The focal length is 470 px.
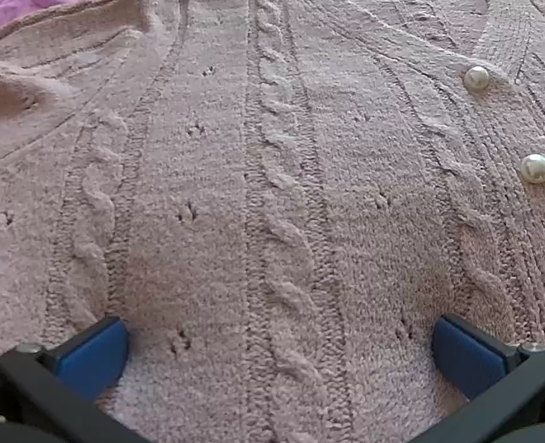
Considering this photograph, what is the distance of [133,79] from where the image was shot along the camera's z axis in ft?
0.75

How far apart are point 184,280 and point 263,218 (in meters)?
0.04

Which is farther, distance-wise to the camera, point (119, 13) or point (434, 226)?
point (119, 13)

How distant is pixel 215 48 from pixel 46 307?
0.17m

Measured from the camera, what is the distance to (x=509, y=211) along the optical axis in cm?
16.4

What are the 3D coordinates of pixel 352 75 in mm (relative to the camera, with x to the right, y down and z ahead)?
(40, -73, 226)

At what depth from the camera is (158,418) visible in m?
0.12

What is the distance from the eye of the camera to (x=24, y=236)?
6.41 inches

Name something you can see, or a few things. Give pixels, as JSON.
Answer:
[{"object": "dusty-pink cable-knit cardigan", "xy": [273, 147]}]

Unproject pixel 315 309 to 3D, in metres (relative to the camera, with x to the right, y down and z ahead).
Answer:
(0.013, 0.027, 0.142)

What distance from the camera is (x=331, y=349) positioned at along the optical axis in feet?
0.43

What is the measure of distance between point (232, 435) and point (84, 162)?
0.13m

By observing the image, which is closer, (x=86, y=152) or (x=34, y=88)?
(x=86, y=152)

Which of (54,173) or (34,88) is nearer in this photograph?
(54,173)

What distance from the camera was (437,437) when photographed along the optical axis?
0.06 meters

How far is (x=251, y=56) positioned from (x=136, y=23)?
8.6 cm

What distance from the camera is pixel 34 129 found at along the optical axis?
20.1 centimetres

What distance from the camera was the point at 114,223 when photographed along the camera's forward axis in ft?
0.55
